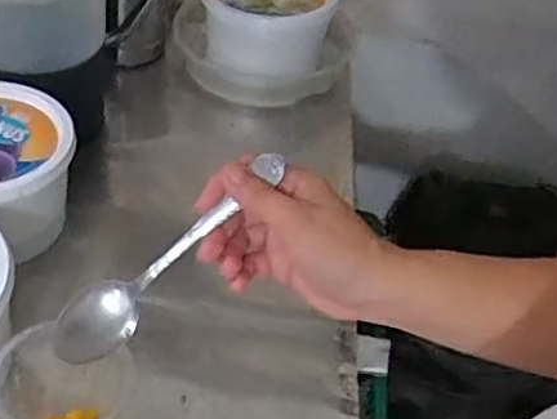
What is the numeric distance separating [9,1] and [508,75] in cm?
87.6

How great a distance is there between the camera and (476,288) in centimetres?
43.1

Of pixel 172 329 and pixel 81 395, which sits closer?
pixel 81 395

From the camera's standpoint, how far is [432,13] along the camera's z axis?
117.6 centimetres

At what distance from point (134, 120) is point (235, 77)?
150 millimetres

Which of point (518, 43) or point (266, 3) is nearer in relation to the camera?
point (266, 3)

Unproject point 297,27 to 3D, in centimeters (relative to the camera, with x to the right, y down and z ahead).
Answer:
(2.3, -23.6, 94.5)

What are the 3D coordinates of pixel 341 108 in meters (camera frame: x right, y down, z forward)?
(0.084, -0.139, 1.014)

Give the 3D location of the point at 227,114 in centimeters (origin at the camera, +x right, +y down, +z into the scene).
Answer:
(-6.8, -12.5, 94.5)

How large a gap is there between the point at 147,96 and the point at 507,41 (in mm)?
606

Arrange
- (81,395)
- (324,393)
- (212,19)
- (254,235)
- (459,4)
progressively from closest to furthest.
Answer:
(254,235) < (81,395) < (324,393) < (212,19) < (459,4)

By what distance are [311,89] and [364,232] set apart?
60.4cm

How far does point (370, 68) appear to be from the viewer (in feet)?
4.053

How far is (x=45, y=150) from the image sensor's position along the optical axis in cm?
66.1

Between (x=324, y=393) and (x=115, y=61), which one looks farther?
(x=115, y=61)

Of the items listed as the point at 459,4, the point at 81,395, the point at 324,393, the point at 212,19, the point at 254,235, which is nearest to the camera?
the point at 254,235

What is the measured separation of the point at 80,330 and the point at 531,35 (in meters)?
1.005

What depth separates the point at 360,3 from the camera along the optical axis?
1.208 m

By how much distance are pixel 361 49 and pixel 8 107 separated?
0.656 m

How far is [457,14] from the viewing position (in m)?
1.178

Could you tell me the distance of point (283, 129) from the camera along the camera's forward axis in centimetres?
97.1

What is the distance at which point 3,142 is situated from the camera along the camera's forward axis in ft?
2.181

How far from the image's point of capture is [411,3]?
3.795 feet
